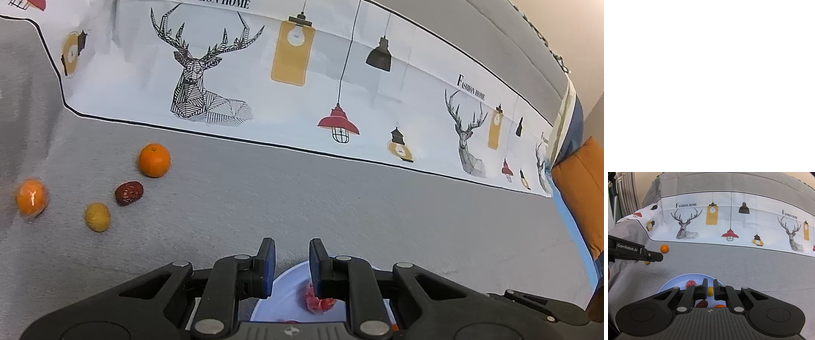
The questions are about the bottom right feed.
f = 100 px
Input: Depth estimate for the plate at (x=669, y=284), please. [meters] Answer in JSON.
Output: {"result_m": 0.250}
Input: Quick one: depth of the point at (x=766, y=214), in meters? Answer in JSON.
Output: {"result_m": 0.411}
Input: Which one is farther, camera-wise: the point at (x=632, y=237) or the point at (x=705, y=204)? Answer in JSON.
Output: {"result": "point at (x=705, y=204)"}
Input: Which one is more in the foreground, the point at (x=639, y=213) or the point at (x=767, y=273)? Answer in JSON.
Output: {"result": "point at (x=767, y=273)"}
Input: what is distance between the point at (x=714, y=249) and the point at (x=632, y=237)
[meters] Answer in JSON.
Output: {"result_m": 0.395}
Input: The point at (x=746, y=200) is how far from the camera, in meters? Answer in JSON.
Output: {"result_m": 0.414}
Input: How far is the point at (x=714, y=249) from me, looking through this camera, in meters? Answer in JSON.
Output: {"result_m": 0.394}
